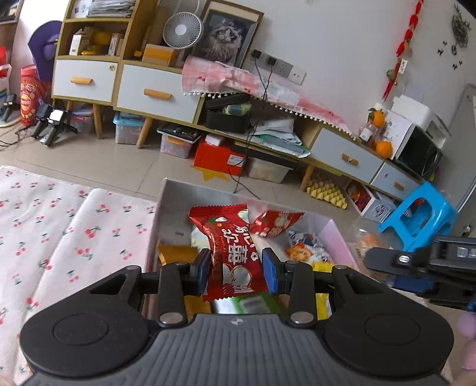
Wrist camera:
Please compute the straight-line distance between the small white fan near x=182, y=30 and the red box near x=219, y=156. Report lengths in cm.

62.0 cm.

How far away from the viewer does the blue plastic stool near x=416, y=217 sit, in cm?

118.2 cm.

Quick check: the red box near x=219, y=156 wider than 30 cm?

No.

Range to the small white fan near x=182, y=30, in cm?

73.0 cm.

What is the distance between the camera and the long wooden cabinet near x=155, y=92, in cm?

78.3 cm.

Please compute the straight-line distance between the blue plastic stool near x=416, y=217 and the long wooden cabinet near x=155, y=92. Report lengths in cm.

175.9 cm.

